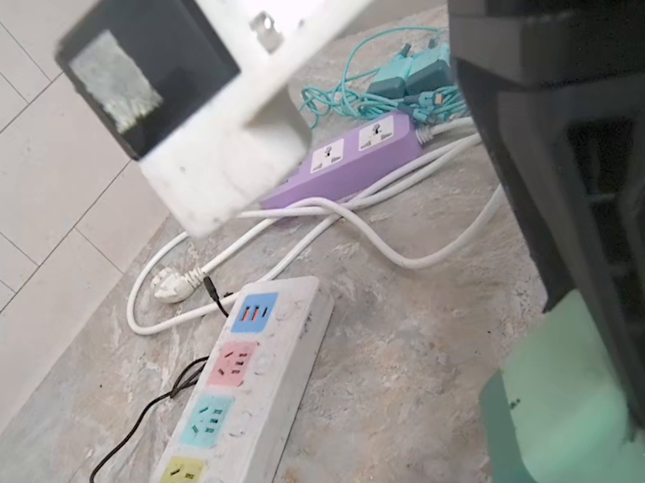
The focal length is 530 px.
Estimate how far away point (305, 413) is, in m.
0.355
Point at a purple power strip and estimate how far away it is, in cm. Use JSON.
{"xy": [357, 159], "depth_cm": 46.6}
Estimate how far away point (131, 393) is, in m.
0.479
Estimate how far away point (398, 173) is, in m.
0.459
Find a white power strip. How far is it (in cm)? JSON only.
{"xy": [216, 470], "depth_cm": 32.3}
